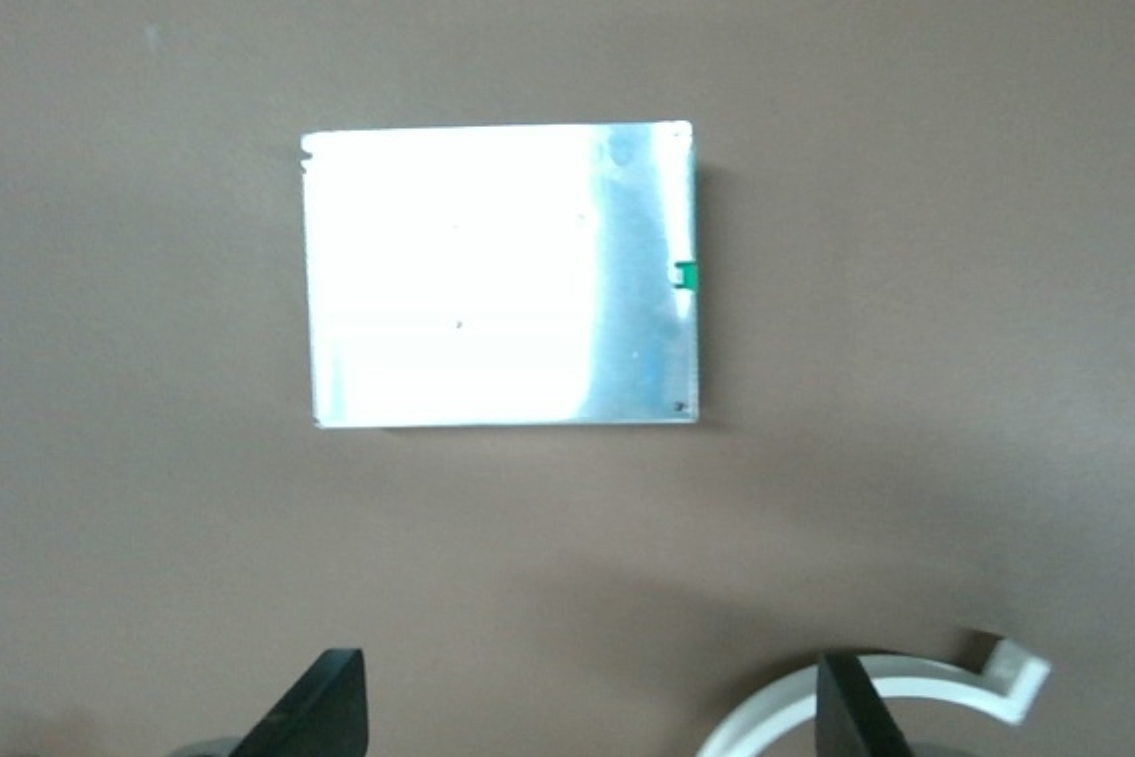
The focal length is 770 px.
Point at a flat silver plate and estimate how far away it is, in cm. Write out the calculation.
Pixel: (495, 277)
Edges: (308, 281), (697, 272)
Apparent span = √((697 − 308)² + (281 − 272)²) = 389 px
Actual span ≈ 13.0 cm
Distance from the camera = focal length × actual span ÷ apparent span = 770 × 13.0 ÷ 389 = 25.7 cm
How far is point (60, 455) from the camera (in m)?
0.305
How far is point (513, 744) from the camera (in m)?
0.306
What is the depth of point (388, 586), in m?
0.304
